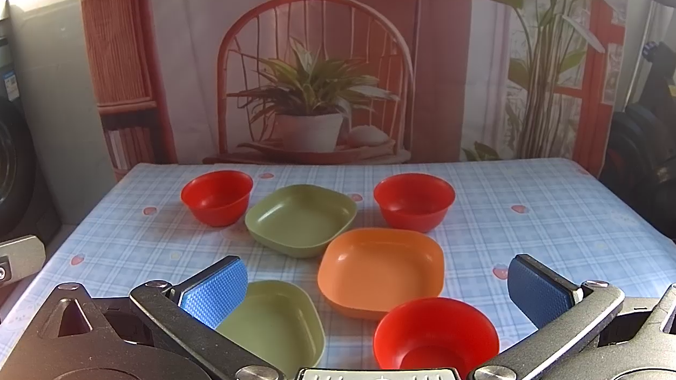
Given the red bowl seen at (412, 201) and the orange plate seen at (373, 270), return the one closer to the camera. The orange plate.
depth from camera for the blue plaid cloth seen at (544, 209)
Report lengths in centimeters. About 61.4cm.
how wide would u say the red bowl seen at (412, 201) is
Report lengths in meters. About 0.111m.
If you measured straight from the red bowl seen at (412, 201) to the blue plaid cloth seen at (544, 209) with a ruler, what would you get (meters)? About 0.217m.
